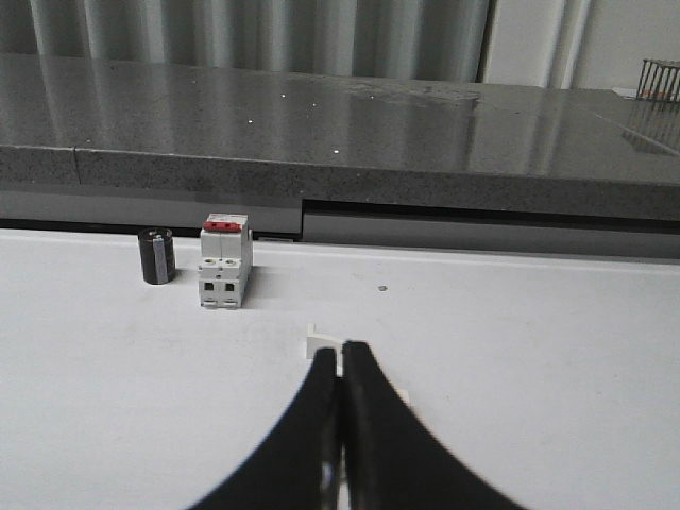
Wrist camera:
In this picture, how far from the camera is the spot at column 248, row 156?
555 mm.
How far back from the lens is the spot at column 553, row 251?
600 mm.
Which is further into the scene, the spot at column 138, row 149 or the spot at column 652, row 409?
The spot at column 138, row 149.
Which of the spot at column 119, row 461 and the spot at column 471, row 230 is at the front, depth-wise?
The spot at column 119, row 461.
Estimate how far from the lens the spot at column 329, row 371 is.
99 mm.
